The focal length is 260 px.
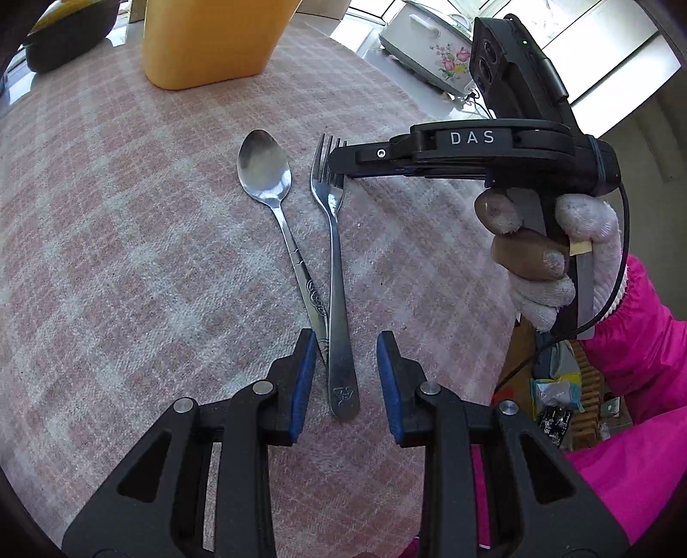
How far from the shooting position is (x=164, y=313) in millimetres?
99

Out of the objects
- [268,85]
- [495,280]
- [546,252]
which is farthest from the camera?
[495,280]

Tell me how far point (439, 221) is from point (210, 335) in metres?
0.20

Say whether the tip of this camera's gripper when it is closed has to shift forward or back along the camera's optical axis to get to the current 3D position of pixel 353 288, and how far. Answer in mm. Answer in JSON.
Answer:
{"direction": "forward", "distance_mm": 22}

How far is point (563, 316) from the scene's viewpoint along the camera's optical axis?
0.12 metres

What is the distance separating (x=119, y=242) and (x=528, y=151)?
0.627ft

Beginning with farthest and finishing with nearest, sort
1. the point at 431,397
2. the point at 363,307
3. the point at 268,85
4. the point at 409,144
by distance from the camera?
the point at 268,85, the point at 363,307, the point at 409,144, the point at 431,397

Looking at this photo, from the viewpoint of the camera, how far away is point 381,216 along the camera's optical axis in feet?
0.62

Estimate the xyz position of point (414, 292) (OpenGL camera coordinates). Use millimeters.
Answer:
(47, -14, -174)

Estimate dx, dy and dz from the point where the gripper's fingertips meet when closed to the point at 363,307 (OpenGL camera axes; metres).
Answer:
(0.011, 0.014, -0.021)

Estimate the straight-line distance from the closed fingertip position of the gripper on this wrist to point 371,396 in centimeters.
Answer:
3.6

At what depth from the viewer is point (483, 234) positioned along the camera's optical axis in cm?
25.4

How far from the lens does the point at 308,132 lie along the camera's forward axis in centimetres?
19.1

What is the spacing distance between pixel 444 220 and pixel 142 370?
0.804 ft

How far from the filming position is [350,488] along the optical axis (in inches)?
4.04

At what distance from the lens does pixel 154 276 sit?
0.336 feet

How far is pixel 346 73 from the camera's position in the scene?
0.917 ft

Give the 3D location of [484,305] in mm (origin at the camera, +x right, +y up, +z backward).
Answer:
(121, -30, -207)

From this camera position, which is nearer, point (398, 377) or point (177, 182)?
point (398, 377)

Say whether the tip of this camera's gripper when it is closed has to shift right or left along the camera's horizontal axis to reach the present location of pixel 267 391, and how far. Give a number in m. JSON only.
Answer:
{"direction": "left", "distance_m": 0.024}

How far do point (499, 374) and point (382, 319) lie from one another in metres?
0.13

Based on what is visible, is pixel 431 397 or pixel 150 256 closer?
pixel 431 397

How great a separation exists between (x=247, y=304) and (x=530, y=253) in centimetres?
13.8

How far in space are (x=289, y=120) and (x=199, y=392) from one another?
199mm

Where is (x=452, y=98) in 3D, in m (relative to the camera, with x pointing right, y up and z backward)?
(0.265, 0.425, -0.510)

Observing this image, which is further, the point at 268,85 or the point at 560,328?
the point at 268,85

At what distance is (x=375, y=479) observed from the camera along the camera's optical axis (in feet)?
0.36
